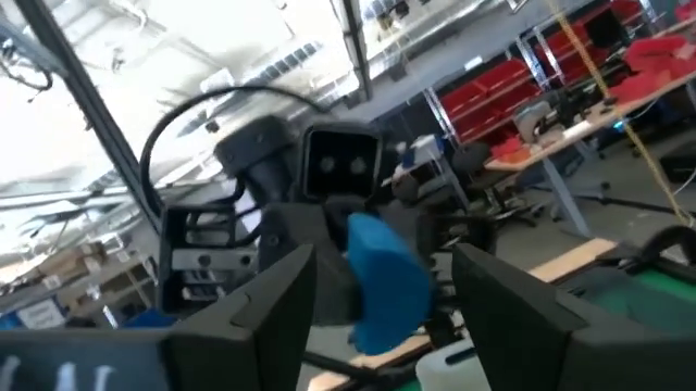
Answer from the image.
* **the blue block at (x=383, y=276) up/down from approach axis (gripper frame) (centimetres; count down as positive):** 0.6
* **lens-to-blue block at (x=383, y=276) distance (centimetres):** 11.0
